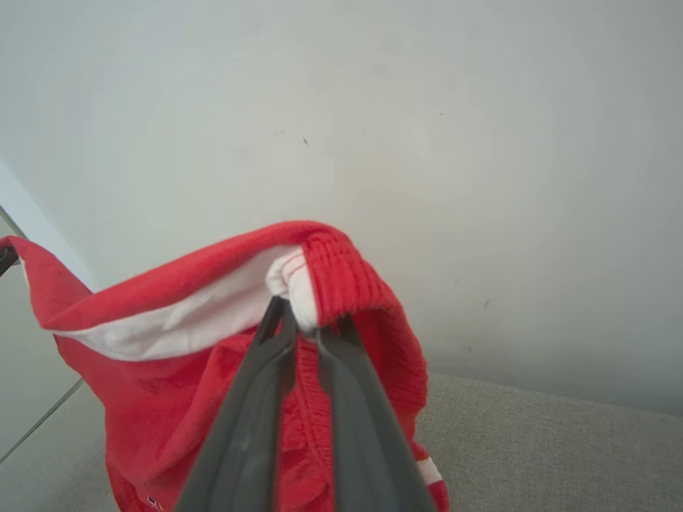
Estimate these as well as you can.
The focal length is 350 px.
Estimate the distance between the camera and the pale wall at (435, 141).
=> 13.1 inches
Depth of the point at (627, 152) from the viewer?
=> 11.1 inches
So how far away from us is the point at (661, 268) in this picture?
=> 12.5 inches
